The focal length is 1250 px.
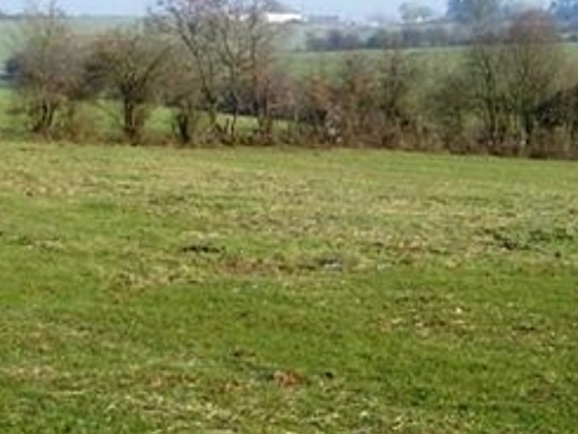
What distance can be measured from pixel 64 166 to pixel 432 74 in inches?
1049

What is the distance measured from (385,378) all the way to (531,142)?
150ft

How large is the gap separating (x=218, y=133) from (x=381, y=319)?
1557 inches

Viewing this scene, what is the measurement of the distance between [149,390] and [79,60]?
4213 centimetres

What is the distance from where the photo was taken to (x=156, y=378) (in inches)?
433

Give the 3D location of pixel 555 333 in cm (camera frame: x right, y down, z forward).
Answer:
(283, 124, 1336)

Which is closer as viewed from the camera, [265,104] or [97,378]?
[97,378]

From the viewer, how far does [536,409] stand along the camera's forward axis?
1018 centimetres

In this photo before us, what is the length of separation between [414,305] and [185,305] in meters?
2.68

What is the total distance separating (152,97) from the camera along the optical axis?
51698 millimetres

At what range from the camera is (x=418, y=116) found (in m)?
55.4

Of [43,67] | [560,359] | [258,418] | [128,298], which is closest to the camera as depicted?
[258,418]

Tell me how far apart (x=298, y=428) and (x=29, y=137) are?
41.4 metres

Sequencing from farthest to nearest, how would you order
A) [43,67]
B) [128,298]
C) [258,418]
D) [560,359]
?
[43,67]
[128,298]
[560,359]
[258,418]

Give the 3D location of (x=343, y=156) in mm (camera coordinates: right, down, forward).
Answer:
(2050, -2276, 47236)

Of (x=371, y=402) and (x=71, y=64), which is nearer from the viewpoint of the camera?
(x=371, y=402)

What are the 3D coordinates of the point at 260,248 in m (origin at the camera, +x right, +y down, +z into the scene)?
(-0.43, 0.48, 19.16)

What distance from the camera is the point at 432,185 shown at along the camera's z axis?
112 ft

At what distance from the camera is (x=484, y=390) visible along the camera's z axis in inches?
425

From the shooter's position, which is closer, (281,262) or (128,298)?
(128,298)

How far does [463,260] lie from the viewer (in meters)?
18.5

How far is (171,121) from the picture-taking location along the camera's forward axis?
52930mm

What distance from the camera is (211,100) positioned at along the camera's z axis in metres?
53.9
